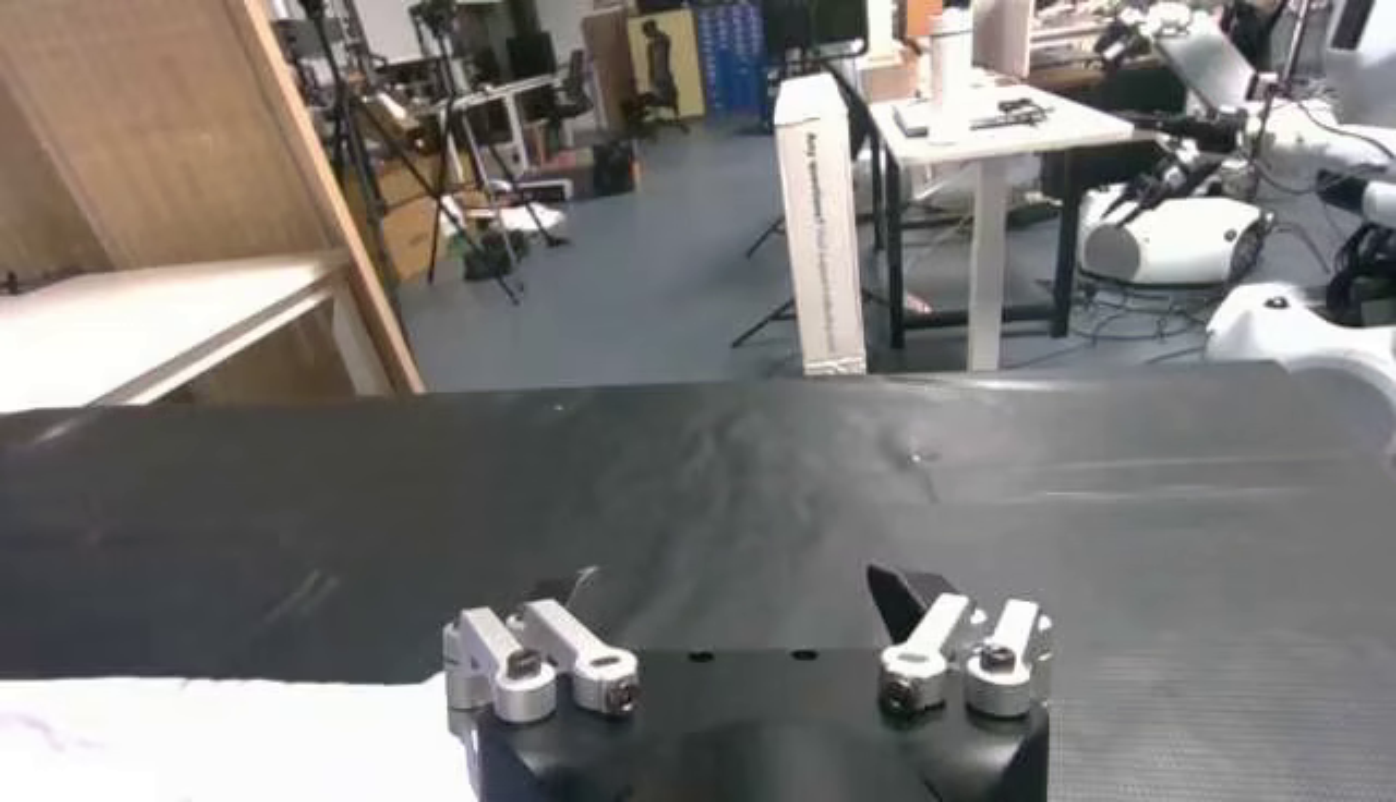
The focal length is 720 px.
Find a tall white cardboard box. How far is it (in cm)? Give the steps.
Position in the image: (816, 221)
Opposite edges: (786, 227), (855, 222)
Apparent size = √((855 - 786)² + (227 - 222)²) = 69 px
True size ≈ 11.5 cm
Depth = focal length × true size / apparent size = 720 × 11.5 / 69 = 120.0 cm
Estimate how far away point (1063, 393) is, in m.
0.50
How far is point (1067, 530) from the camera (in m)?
0.38
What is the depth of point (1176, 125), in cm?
118.1
